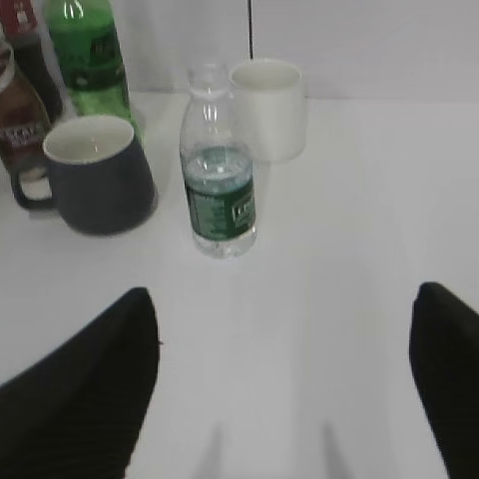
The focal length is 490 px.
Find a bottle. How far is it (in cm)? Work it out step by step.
Pixel: (216, 162)
Edge pixels: (181, 166), (249, 155)
Size in pixels = sqrt((249 - 181)^2 + (166 - 155)^2) = 69 px
Actual size ≈ 5.2 cm
Distance from the camera = focal length * actual size / size in pixels = 490 * 5.2 / 69 = 36.9 cm
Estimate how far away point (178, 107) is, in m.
0.630
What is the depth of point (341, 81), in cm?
62.8
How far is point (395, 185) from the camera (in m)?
0.501
